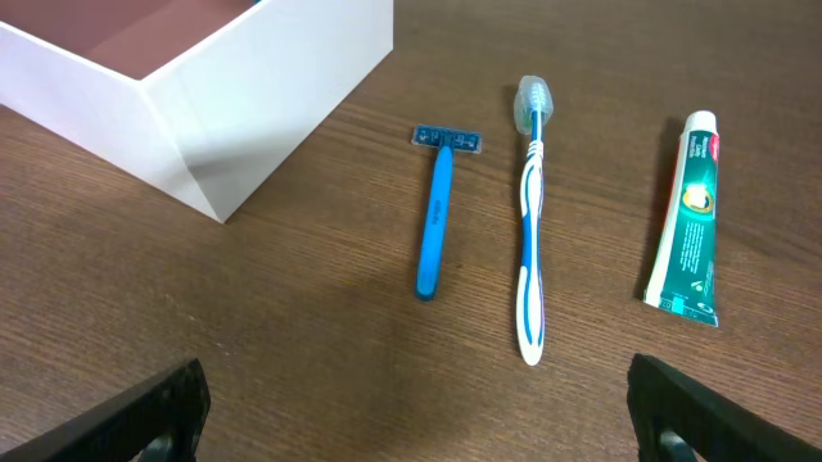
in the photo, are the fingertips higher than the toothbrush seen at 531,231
No
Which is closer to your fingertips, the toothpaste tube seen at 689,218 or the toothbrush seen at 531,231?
The toothbrush
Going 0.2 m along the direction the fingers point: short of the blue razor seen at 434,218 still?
No
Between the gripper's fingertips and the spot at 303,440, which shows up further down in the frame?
The spot at 303,440
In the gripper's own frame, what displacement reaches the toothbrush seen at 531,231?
Right: 0.065 m, down: 0.023 m, forward: 0.131 m
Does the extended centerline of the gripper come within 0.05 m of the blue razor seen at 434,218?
Yes
